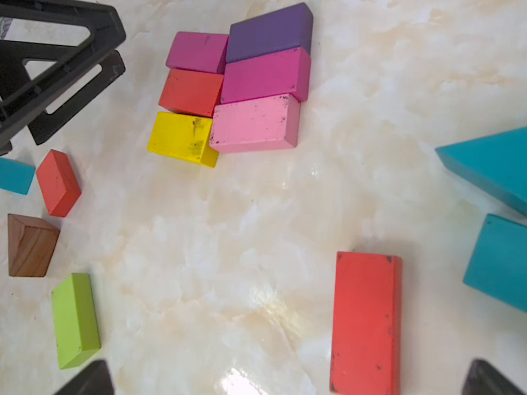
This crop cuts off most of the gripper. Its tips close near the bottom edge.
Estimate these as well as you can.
required lateral move for the yellow brick @ (178, 138):
Left
the teal triangle depth from viewpoint:
137 mm
offset from gripper axis to the teal triangle:
86 mm to the right, 32 mm up
